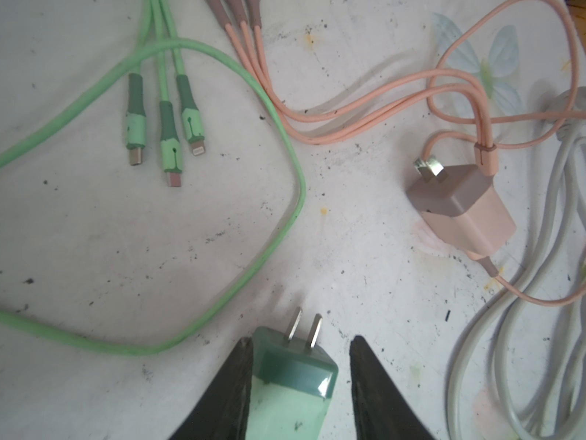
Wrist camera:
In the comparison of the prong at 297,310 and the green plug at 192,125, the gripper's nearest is the prong.
